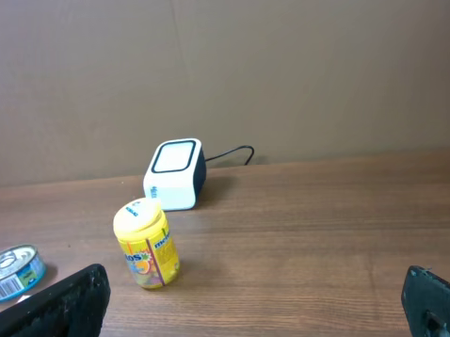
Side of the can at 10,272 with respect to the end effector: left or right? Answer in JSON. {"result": "left"}
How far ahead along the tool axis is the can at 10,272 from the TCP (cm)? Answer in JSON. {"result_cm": 21.4}
